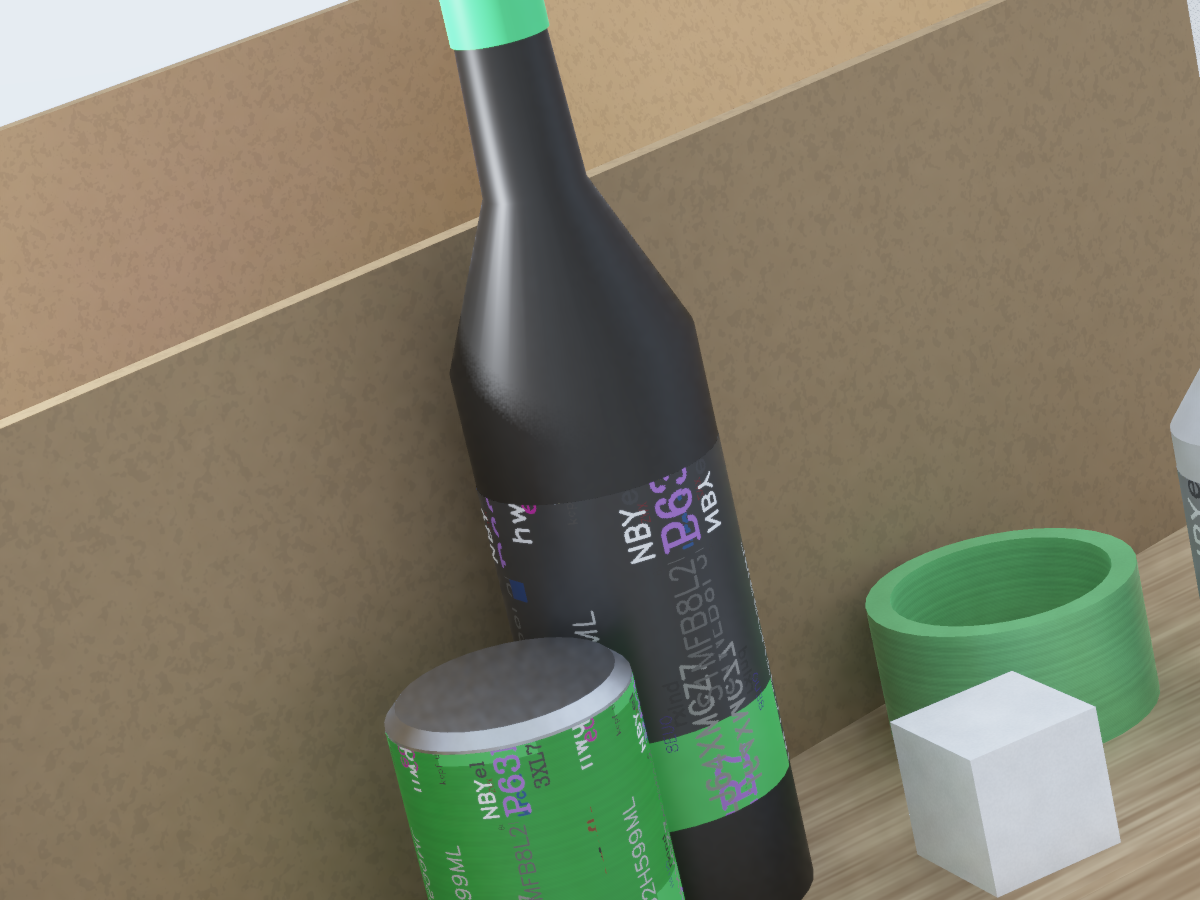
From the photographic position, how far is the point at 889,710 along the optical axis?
3.827ft

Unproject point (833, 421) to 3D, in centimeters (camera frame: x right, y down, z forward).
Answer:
(8.0, -1.0, 117.6)

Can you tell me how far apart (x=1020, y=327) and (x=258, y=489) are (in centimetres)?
33.7

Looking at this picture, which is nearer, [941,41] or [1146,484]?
[941,41]

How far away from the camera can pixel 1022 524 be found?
1245 mm

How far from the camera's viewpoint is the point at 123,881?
3.286 feet

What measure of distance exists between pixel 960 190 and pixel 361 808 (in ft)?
1.06

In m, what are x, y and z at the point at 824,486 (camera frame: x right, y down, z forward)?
(0.077, 0.013, 1.176)

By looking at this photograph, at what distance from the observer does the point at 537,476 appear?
3.326ft

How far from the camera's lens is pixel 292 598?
3.386ft

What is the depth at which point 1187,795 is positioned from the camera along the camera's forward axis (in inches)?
42.67

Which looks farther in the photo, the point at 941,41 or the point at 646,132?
the point at 646,132

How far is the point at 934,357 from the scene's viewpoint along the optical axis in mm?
1206

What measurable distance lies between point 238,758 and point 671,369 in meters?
0.17

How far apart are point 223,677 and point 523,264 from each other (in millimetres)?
152

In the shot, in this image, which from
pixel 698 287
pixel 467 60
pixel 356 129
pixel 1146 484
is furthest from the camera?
pixel 356 129

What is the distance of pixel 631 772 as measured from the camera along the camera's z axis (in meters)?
0.98
